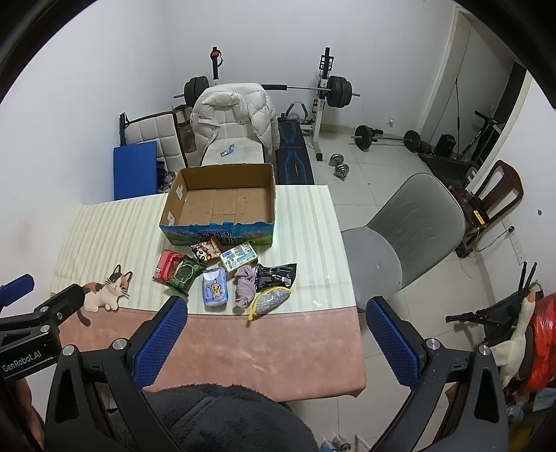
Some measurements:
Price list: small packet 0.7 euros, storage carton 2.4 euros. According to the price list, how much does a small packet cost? A small packet costs 0.7 euros.
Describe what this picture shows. A robot gripper with blue-padded fingers is over a table holding an open cardboard box and several small packets, with chairs and weightlifting equipment around it.
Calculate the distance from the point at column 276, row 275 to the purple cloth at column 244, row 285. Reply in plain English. Straight-line distance, the point at column 276, row 275 to the purple cloth at column 244, row 285: 9.1 centimetres.
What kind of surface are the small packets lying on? A table top
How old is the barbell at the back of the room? I can't tell the barbell's age from the photo.
